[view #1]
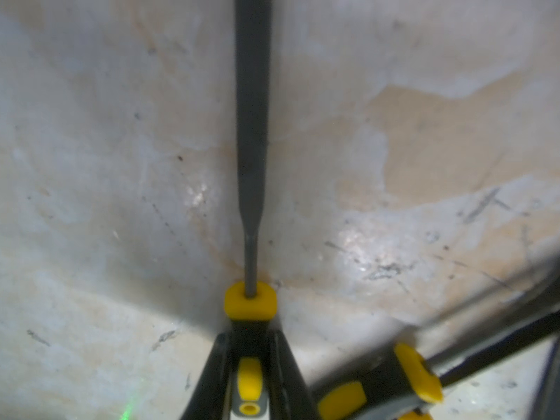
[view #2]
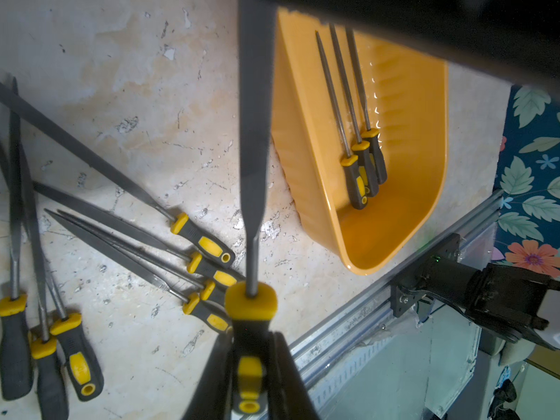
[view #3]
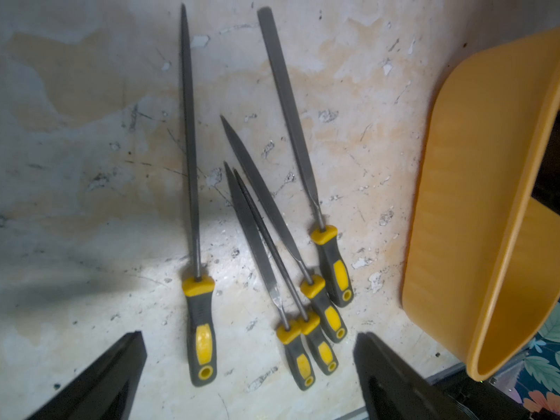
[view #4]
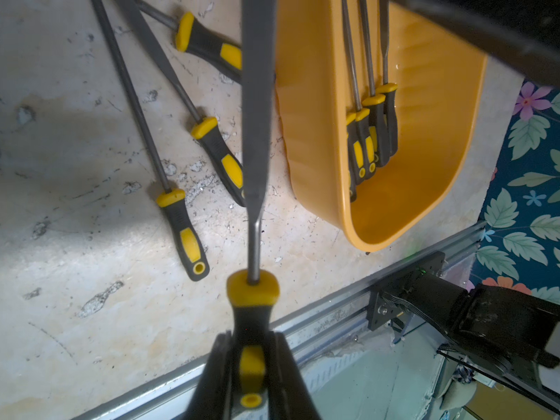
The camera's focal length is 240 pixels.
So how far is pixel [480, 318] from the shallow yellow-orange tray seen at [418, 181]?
Around 19.4 cm
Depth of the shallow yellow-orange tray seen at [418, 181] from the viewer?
Around 22.9 cm
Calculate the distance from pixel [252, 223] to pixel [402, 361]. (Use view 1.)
Around 7.0 cm
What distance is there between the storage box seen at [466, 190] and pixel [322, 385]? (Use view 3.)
Around 19.0 cm
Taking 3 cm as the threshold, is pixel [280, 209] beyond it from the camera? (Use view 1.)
Yes
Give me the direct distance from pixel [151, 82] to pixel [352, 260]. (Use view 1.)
Around 7.4 cm
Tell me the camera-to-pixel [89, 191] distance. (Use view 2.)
Around 14.1 cm
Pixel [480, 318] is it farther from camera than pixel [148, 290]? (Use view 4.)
Yes
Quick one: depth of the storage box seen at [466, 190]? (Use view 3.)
Around 17.5 cm
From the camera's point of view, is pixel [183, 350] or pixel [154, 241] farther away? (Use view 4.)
Pixel [183, 350]
